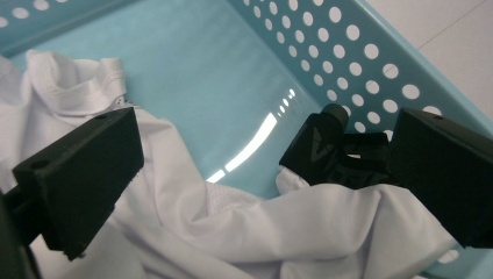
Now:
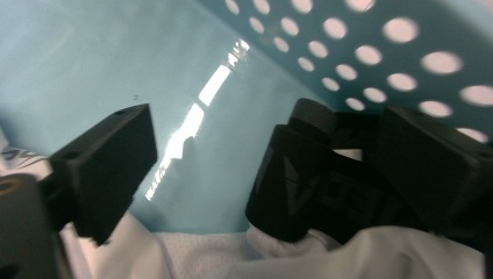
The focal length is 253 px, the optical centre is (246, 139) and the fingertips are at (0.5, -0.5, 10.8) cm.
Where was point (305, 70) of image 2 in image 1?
[330, 100]
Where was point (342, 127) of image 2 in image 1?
[349, 143]
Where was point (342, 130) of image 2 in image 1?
[349, 145]
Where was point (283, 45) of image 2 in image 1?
[319, 80]
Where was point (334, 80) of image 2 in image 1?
[348, 108]
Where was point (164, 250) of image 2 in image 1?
[206, 192]
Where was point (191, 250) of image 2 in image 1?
[226, 196]
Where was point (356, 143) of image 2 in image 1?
[357, 152]
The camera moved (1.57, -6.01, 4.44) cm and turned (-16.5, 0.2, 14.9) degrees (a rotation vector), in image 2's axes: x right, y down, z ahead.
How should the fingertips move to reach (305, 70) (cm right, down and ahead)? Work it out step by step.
In image 1: (330, 100)
Lens distortion: small
Without the rotation = (330, 100) rotated by (16.5, -0.2, -14.9) degrees = (314, -3)
Parallax in y = -3 - 70 = -73 px
Pixels from centre = -3 - 139 = -142 px
Depth = (focal length × move down - pixels from centre × move ahead) / parallax = (253 × (-6.01) - (-142) × 4.44) / (-73) = (-1520.53 - (-630.48)) / (-73) = -890.05 / (-73) = 12.2 cm
Right of the camera = (x - centre x) × depth / focal length = (305 - 246) × 12.2 / 253 = 2.8 cm
Down from the camera = (y - centre y) × depth / focal length = (70 - 139) × 12.2 / 253 = -3.3 cm
From the fingertips = (right, down, depth) - fingertips = (2.8, -3.3, 12.2) - (0.5, -0.5, 10.8) = (2.3, -2.8, 1.4) cm
If I closed now, would that point be between the fingertips? no
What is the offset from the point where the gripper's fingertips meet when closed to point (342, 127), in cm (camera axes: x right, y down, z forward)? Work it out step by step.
In image 1: (349, 143)
Lens distortion: small
Without the rotation = (349, 143) rotated by (16.5, -0.2, -14.9) degrees = (341, 41)
Parallax in y = 41 - 127 = -86 px
Pixels from centre = 41 - 139 = -98 px
Depth = (focal length × move down - pixels from centre × move ahead) / parallax = (253 × (-6.01) - (-98) × 4.44) / (-86) = (-1520.53 - (-435.12)) / (-86) = -1085.41 / (-86) = 12.6 cm
Right of the camera = (x - centre x) × depth / focal length = (342 - 246) × 12.6 / 253 = 4.8 cm
Down from the camera = (y - centre y) × depth / focal length = (127 - 139) × 12.6 / 253 = -0.6 cm
From the fingertips = (right, down, depth) - fingertips = (4.8, -0.6, 12.6) - (0.5, -0.5, 10.8) = (4.3, -0.1, 1.8) cm
If I closed now, would that point be between the fingertips? no
